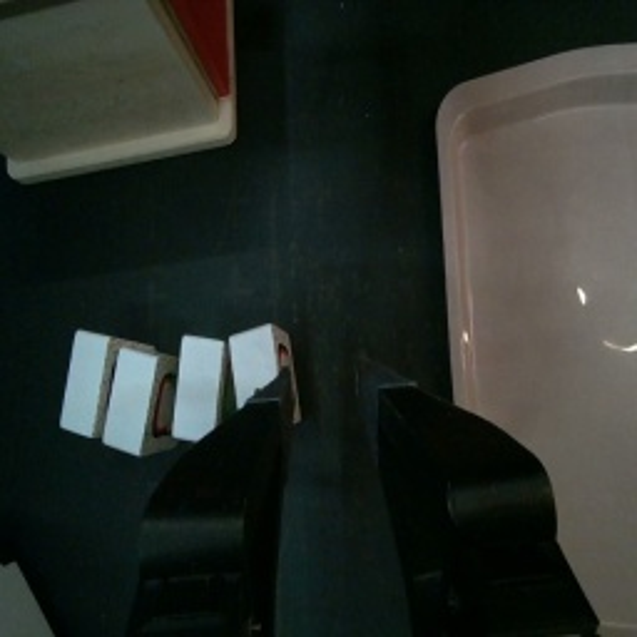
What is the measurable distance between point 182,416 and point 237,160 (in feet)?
0.376

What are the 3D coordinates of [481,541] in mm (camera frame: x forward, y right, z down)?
(71, 30, 30)

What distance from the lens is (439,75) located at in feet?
0.699

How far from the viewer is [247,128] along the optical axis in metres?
0.228

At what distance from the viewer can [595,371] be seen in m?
0.188

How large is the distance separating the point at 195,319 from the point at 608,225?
0.219m

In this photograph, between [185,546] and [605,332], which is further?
[605,332]

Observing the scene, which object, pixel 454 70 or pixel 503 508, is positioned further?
pixel 454 70

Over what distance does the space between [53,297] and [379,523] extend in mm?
217

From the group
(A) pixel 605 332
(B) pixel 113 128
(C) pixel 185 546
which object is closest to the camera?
(C) pixel 185 546

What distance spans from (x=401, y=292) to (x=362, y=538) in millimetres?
97

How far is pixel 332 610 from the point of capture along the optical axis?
0.197 meters

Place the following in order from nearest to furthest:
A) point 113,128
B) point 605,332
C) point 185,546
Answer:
point 185,546
point 605,332
point 113,128

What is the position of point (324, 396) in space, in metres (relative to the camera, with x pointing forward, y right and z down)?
(0.207, 0.003, 0.030)

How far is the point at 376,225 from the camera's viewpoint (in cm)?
21.1

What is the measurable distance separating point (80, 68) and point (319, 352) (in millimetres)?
152

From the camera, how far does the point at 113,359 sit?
19.1 centimetres

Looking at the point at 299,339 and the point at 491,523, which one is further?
the point at 299,339

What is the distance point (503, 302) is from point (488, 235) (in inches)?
1.07

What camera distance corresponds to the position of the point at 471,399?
0.191 metres

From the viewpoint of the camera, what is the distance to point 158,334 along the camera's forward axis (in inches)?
8.86

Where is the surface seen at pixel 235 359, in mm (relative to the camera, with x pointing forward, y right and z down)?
(179, -39, 13)

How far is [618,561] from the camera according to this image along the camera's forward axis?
0.590 feet
